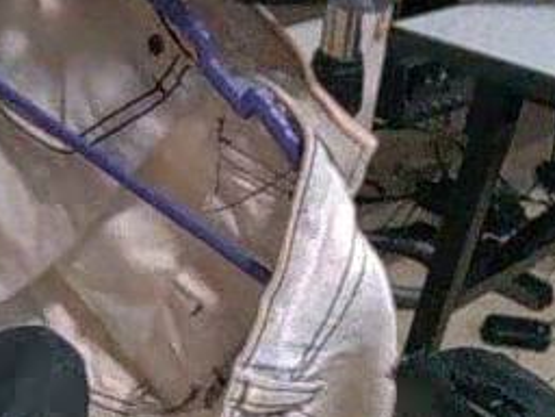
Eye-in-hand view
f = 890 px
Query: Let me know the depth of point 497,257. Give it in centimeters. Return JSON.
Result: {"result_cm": 82.3}
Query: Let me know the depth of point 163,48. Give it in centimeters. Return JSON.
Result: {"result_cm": 31.7}
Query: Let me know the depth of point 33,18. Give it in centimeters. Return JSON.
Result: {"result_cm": 33.0}
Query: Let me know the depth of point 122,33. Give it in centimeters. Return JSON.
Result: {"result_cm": 32.2}
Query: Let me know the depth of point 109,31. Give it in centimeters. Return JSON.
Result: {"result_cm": 32.3}
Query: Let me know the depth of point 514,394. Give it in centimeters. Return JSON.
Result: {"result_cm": 8.5}
